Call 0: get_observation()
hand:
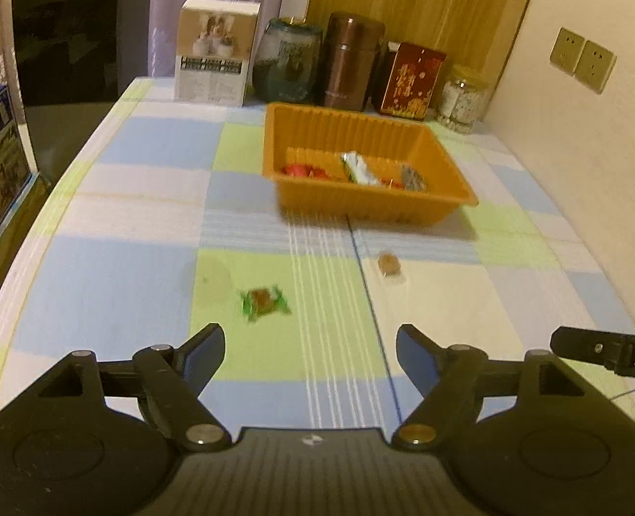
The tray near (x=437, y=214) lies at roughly 45.5 centimeters from the camera.
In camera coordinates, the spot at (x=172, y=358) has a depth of 9.5 centimeters.
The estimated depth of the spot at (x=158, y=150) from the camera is 47.6 centimeters.
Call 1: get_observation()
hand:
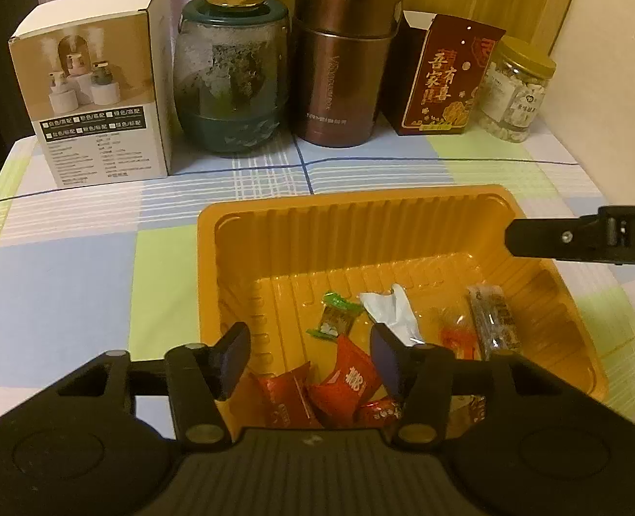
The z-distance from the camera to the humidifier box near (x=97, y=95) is 25.0 centimeters.
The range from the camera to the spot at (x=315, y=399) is 21.5 centimeters.
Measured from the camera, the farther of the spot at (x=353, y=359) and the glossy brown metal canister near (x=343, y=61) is the glossy brown metal canister near (x=343, y=61).
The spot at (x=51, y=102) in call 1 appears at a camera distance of 23.6 centimeters.
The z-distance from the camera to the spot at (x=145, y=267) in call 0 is 33.7 centimeters.
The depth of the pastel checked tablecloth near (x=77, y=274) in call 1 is 26.9 centimeters.
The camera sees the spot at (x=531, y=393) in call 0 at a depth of 6.8 centimeters.
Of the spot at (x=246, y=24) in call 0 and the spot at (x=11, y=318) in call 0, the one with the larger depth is the spot at (x=246, y=24) in call 0.
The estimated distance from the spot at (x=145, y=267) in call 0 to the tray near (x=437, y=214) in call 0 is 35.7 centimeters.
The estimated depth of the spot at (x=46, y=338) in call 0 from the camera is 25.2 centimeters.
